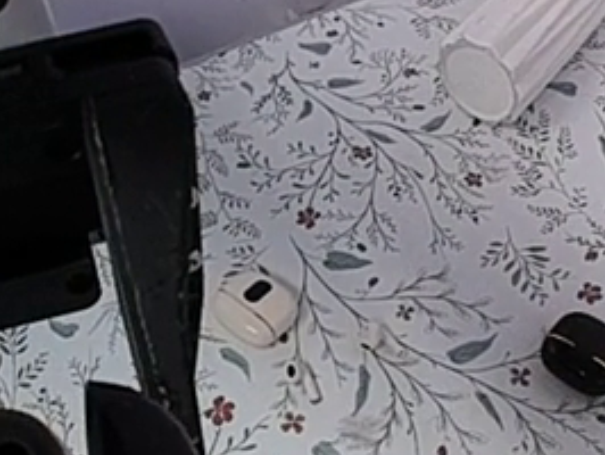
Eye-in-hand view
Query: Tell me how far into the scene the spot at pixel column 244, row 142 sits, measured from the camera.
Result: 63.0 cm
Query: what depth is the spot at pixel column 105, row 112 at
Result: 15.2 cm
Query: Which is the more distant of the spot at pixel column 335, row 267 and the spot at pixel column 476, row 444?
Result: the spot at pixel column 335, row 267
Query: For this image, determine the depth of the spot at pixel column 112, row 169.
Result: 14.6 cm
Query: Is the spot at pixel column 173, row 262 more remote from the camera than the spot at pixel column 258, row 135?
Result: no
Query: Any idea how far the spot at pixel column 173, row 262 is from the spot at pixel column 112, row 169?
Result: 2.3 cm
